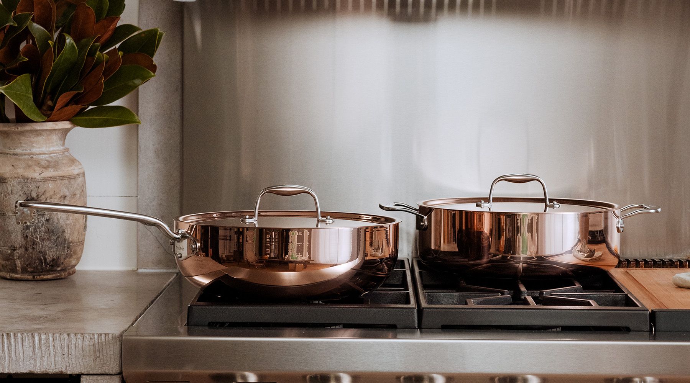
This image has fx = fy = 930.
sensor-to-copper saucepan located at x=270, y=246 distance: 106.3 cm
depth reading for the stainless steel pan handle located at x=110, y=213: 109.3 cm
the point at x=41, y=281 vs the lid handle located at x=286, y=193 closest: the lid handle located at x=286, y=193
